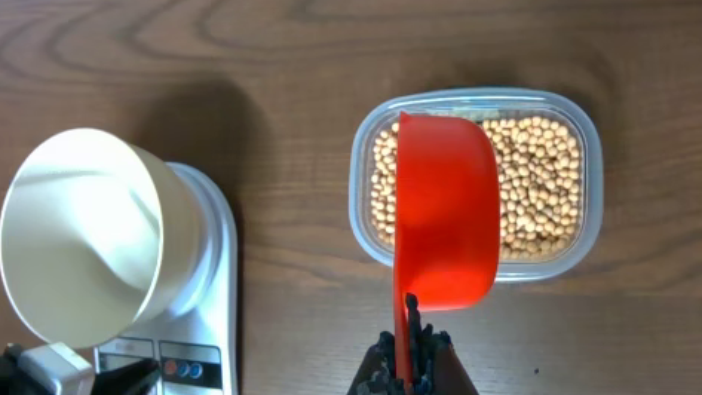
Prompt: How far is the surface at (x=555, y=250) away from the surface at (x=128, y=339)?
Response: 39.3 cm

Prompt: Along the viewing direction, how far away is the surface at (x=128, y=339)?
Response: 46.8 cm

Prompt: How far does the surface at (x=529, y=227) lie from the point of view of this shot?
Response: 29.4 cm

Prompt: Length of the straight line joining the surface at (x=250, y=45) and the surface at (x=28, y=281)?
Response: 27.5 cm

